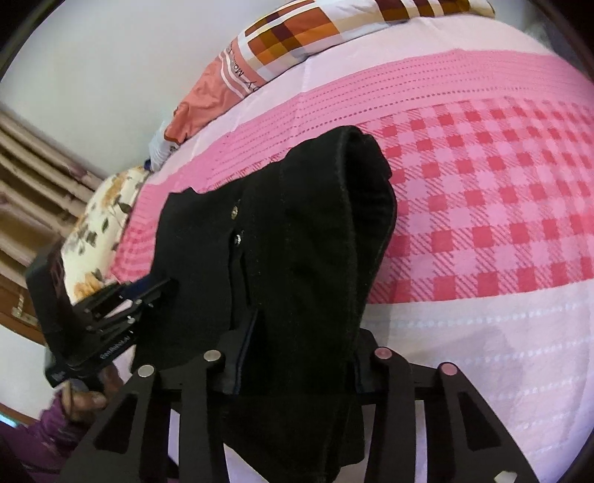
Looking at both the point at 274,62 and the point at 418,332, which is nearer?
the point at 418,332

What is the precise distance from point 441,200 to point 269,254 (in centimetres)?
10.6

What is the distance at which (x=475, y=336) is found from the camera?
80 millimetres

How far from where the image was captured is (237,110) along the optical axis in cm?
40.1

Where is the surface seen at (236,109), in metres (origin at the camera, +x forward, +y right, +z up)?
(0.411, -0.129, 0.306)

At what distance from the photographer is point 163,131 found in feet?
1.778

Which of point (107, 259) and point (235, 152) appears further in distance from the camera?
point (107, 259)

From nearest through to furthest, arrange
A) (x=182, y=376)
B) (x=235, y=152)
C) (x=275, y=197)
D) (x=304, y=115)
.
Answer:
(x=182, y=376) → (x=275, y=197) → (x=304, y=115) → (x=235, y=152)

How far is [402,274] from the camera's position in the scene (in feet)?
0.377

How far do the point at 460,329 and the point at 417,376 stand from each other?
0.042 meters

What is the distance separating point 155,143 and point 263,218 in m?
0.714

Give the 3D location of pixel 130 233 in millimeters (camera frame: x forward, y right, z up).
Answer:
(521, -472, 52)

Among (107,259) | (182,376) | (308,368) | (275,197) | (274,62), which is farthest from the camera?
(107,259)

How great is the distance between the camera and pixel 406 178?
13.4 centimetres

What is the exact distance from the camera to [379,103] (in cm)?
17.5

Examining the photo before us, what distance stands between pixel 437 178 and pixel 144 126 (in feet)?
3.161

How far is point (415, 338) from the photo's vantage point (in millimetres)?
98

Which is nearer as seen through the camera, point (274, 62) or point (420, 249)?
point (420, 249)

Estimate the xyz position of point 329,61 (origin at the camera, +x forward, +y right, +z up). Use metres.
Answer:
(0.281, 0.055, 0.320)

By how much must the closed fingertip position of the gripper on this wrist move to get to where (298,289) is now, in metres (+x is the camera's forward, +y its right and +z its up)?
(-0.031, 0.000, 0.020)

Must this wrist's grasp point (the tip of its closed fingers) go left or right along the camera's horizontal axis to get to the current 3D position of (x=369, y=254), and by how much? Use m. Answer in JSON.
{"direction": "right", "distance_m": 0.035}

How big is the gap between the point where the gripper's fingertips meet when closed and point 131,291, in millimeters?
191

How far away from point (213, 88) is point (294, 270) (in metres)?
0.539

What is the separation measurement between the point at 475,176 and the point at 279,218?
0.410 ft

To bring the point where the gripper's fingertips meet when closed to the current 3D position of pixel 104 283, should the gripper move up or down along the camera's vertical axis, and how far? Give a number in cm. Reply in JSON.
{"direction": "down", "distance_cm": 6.8}

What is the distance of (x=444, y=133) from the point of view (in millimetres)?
126

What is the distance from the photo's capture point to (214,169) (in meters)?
0.322
